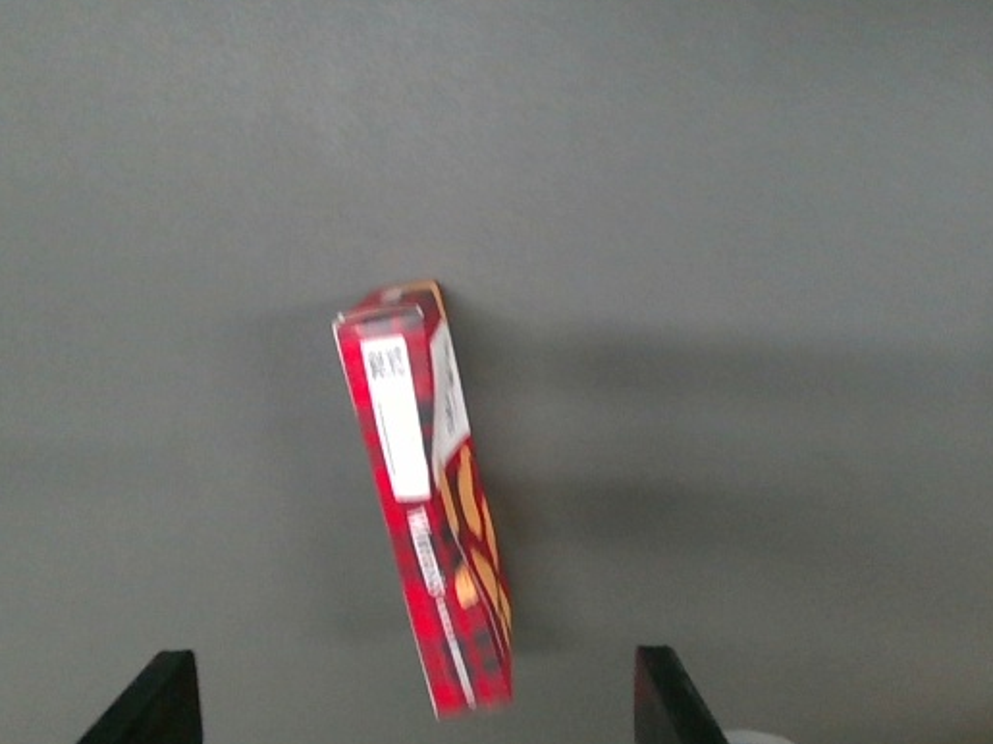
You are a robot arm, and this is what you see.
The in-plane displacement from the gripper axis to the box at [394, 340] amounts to 1.9 centimetres to the left and 5.6 centimetres up.
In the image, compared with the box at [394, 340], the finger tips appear lower.
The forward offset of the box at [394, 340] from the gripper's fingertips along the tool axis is 17.9 centimetres.
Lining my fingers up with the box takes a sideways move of 1.9 centimetres to the left.
